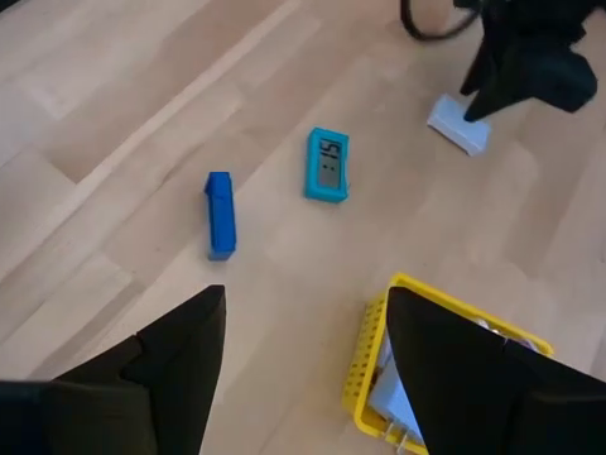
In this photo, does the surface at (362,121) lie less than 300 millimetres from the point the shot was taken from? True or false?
false
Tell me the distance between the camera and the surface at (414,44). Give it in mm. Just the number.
467
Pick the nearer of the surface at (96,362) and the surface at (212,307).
surface at (96,362)
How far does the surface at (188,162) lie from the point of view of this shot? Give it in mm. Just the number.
337
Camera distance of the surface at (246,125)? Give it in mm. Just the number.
365
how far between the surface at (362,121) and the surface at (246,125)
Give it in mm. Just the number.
120
